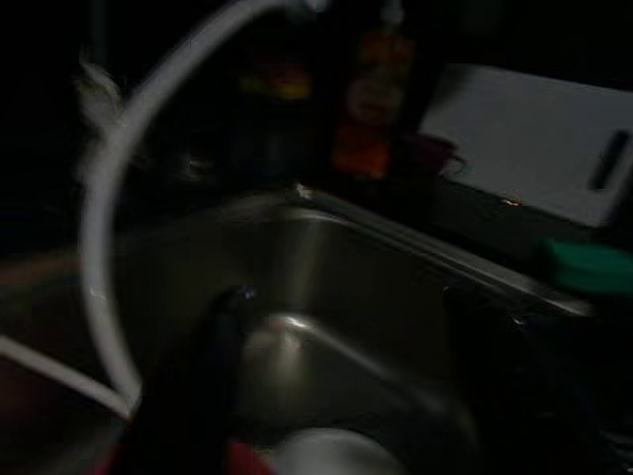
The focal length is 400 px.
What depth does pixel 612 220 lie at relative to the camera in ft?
1.908

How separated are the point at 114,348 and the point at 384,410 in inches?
13.99

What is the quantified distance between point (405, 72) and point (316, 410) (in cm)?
43.9

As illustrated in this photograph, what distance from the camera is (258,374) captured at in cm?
49.0

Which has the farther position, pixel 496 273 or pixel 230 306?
pixel 496 273

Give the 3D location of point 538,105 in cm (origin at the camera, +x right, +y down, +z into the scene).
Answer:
(32.3, -19.4, 59.7)

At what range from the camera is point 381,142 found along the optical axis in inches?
22.30

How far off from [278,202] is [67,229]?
23.7 centimetres

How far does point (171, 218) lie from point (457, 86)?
497 millimetres

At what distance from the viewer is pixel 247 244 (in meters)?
0.463

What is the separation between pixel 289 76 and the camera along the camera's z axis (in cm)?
49.4

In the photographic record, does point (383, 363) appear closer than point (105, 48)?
No

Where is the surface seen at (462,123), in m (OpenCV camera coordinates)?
(0.229, -0.183, 0.651)

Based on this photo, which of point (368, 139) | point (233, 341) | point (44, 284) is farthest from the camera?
point (368, 139)

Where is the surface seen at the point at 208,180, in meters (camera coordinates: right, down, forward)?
(-0.127, -0.064, 0.460)

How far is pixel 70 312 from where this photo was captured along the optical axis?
1.032 feet

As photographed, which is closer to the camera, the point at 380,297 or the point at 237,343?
the point at 237,343

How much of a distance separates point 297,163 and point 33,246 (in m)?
0.335

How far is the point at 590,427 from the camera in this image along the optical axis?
6.2cm

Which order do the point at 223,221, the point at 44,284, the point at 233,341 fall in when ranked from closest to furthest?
the point at 233,341, the point at 44,284, the point at 223,221

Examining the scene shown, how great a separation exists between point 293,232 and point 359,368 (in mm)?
195

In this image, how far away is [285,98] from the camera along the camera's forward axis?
0.488m

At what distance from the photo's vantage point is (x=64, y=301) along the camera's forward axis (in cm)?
31.0
